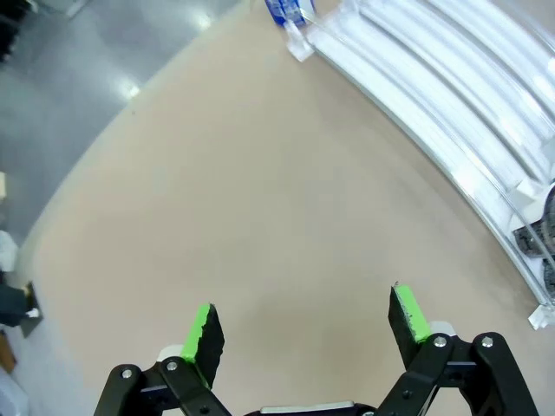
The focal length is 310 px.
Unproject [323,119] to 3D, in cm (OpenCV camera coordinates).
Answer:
(4.0, -10.2, 29.5)

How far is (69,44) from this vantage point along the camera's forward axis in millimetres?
1754

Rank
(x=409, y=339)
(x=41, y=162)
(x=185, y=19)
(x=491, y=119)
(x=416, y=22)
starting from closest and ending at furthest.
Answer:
(x=409, y=339) → (x=491, y=119) → (x=416, y=22) → (x=185, y=19) → (x=41, y=162)

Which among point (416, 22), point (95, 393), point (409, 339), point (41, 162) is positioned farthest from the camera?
point (41, 162)

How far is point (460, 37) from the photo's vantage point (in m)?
0.263

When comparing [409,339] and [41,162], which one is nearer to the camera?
[409,339]

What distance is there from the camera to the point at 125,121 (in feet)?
1.167

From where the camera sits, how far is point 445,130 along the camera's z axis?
0.260 meters

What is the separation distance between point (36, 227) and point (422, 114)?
0.549 metres

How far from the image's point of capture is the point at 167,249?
1.059ft

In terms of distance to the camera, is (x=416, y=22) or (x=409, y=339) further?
(x=416, y=22)

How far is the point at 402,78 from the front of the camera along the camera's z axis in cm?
27.4

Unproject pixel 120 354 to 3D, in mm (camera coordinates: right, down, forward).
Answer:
(-202, 163, 328)

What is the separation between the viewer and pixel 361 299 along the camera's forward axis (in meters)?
0.271

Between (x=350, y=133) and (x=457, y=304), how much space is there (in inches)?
7.45

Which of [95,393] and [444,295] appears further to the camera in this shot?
[95,393]

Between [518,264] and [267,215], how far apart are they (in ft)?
0.807

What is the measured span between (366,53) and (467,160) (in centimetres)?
15.0

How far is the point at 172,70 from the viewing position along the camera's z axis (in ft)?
1.137

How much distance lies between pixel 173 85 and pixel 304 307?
29.7 centimetres

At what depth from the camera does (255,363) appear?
288 mm

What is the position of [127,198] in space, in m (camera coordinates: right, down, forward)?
(-0.186, -0.029, 0.342)

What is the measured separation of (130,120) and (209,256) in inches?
8.24
